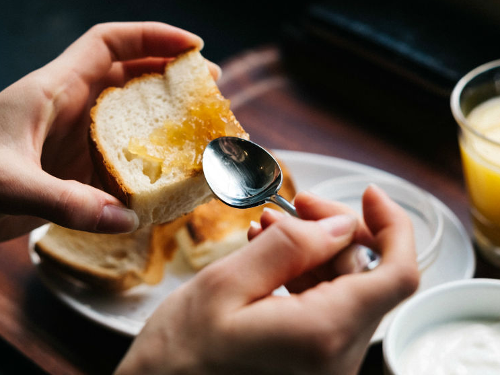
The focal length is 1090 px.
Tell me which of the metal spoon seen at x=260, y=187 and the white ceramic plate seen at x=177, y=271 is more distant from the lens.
The white ceramic plate
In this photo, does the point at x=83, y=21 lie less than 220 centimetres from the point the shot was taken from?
Yes
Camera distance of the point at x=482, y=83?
60.6 centimetres
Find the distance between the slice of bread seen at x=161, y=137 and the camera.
53.0 centimetres
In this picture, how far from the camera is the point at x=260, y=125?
70.0 centimetres
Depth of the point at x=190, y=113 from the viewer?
53.5 centimetres
